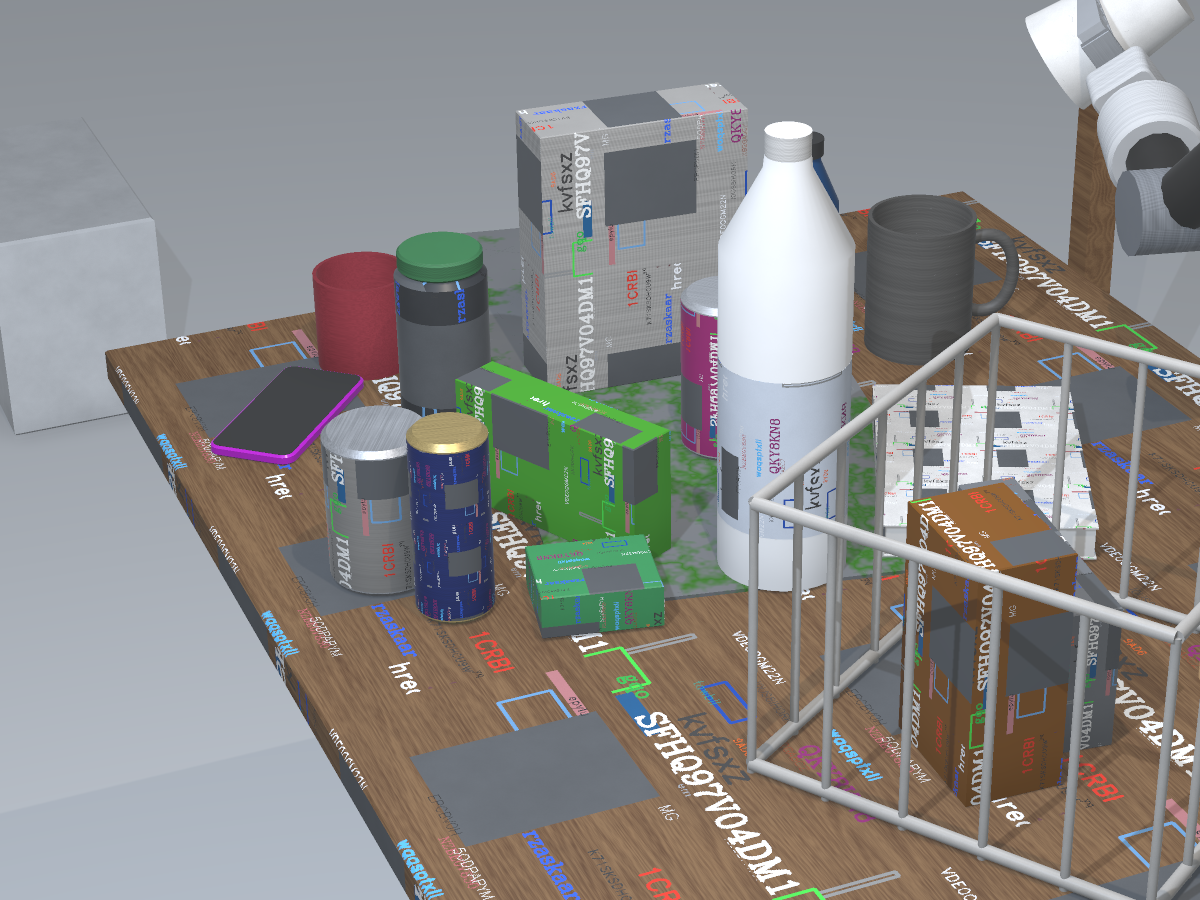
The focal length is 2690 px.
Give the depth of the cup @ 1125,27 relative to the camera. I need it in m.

2.07

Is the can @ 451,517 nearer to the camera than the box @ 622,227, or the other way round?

can

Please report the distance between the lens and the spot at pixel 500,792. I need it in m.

1.60

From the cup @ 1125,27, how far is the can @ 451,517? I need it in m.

0.71

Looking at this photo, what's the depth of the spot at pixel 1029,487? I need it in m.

1.86

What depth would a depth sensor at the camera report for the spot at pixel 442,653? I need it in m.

1.74

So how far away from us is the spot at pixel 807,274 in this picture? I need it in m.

1.68

